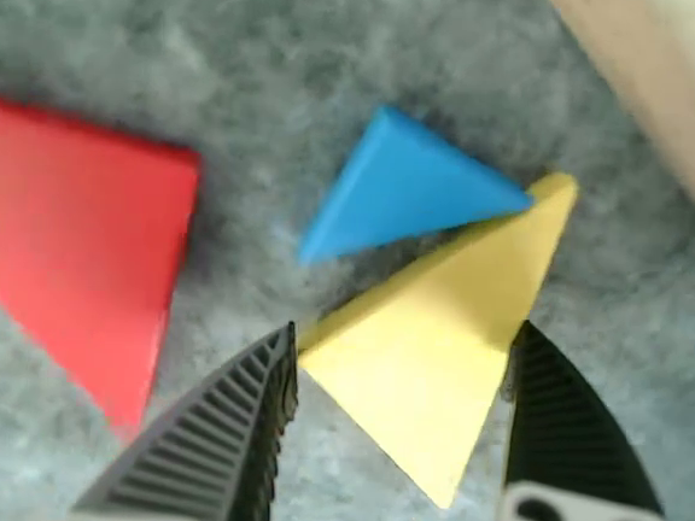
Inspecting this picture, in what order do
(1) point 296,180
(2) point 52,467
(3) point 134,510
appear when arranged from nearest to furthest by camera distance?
(3) point 134,510 < (1) point 296,180 < (2) point 52,467

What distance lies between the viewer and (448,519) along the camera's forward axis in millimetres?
160

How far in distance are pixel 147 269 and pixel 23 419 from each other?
0.058 m

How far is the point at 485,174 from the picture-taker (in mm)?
98

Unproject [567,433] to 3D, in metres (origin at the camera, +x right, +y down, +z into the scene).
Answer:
(0.036, 0.028, 0.089)

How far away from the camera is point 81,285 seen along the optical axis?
10.0 centimetres

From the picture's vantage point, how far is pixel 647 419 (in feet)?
0.487

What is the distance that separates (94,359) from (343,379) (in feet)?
0.163

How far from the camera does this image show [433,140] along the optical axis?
0.095 meters

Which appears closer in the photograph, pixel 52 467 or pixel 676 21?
pixel 676 21

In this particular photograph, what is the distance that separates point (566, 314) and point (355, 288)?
5.0 centimetres

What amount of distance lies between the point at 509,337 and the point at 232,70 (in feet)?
0.242

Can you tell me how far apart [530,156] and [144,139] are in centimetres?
7.1

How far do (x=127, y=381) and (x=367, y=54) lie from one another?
0.258ft

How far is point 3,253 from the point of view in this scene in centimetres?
9.5

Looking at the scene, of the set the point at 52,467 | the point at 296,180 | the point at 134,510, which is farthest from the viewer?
the point at 52,467

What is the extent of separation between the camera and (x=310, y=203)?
10.6cm

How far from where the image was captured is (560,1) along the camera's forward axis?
0.302 ft

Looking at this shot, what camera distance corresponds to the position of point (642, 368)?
139mm

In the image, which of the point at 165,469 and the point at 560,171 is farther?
the point at 560,171

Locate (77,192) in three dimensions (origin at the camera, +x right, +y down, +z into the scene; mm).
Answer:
(-45, -11, 91)

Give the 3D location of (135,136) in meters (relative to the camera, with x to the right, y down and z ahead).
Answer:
(-0.036, -0.021, 0.094)
